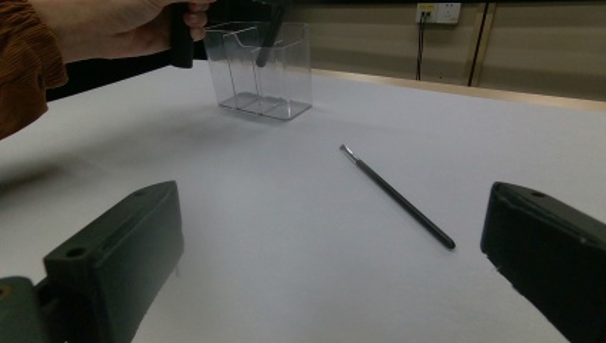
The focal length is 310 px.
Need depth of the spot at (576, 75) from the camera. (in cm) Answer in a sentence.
The camera is 119.1 centimeters from the spot at (576, 75).
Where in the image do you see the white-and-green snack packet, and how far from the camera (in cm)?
I don't see any white-and-green snack packet in this image.
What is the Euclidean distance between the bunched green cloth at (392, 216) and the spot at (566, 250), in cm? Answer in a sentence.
I can't tell, because I don't see any bunched green cloth.
